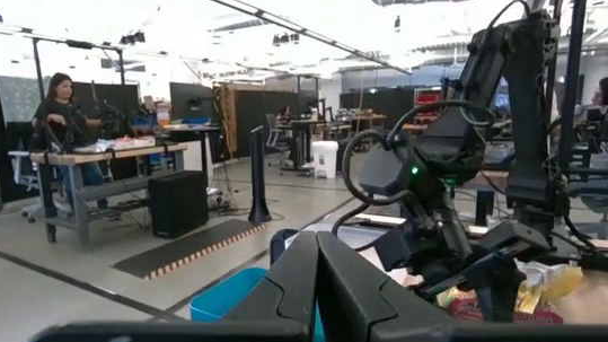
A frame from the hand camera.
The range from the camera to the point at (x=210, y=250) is 10.6 ft.
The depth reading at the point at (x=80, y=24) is 15.6 ft.
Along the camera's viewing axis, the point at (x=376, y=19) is 18.0 ft out.
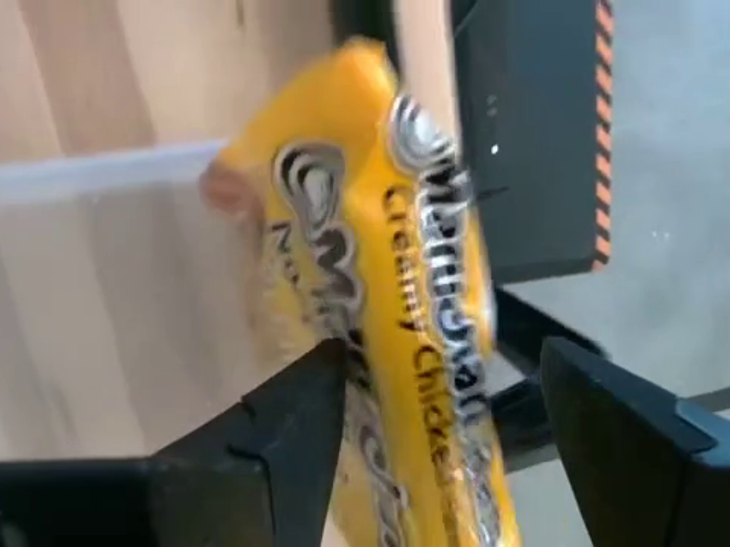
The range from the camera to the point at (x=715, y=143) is 3.9 ft.
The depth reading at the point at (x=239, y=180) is 0.4 ft.
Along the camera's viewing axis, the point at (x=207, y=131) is 0.6 ft out.
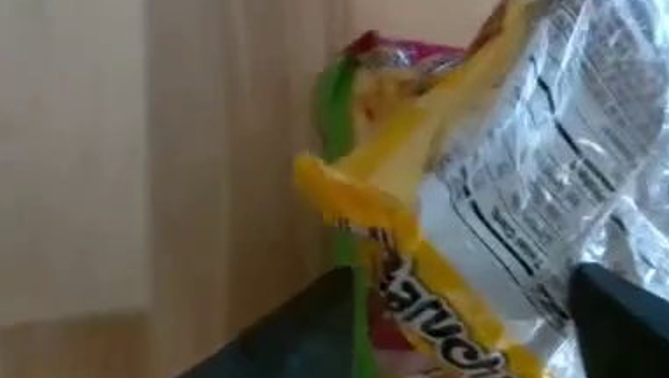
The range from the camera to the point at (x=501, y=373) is 0.3 ft.
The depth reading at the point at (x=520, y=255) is 0.3 ft.
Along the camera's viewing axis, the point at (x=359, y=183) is 0.3 ft out.
